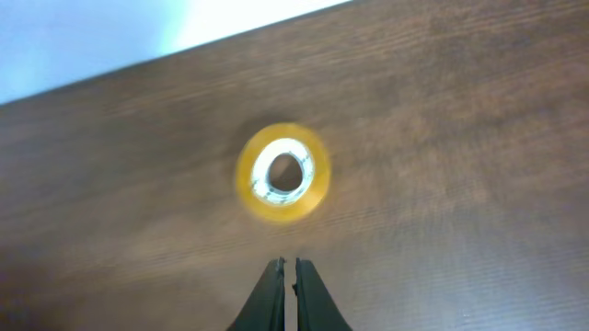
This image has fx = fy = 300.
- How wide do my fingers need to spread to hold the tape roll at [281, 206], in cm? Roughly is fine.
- About 6 cm.
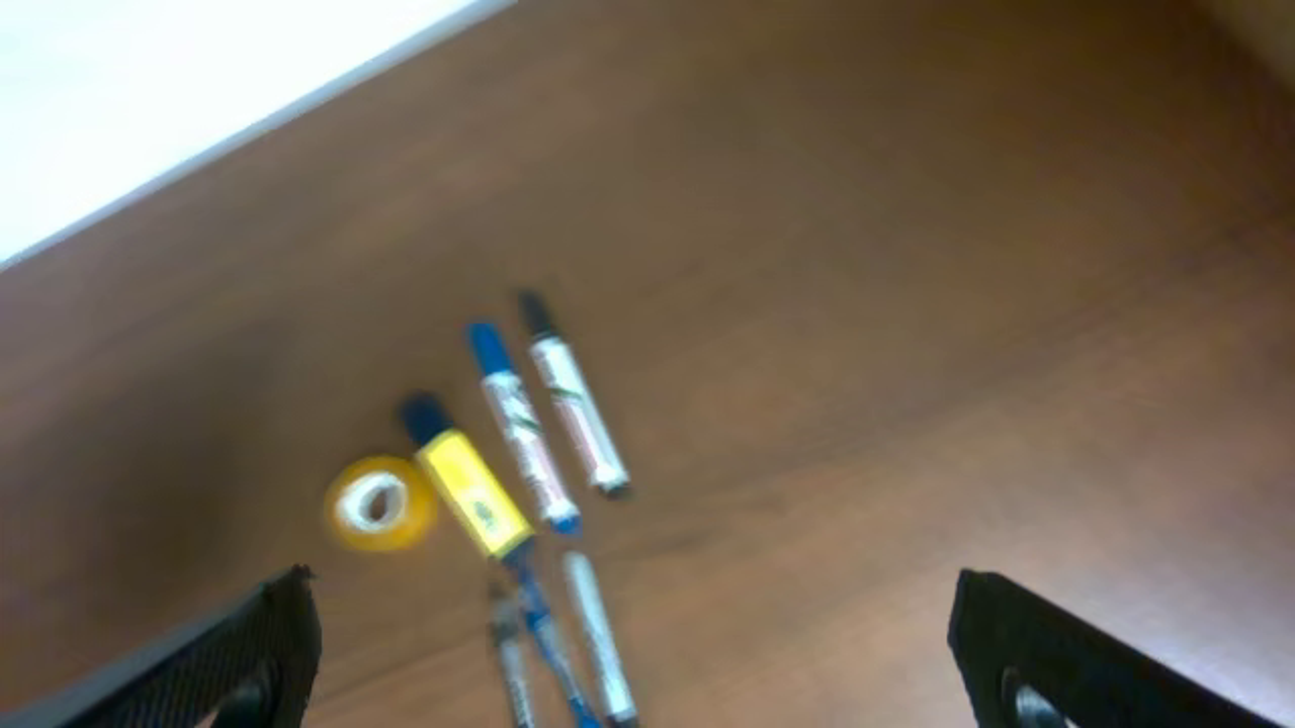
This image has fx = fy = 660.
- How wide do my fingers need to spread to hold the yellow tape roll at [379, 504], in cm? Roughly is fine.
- About 6 cm.
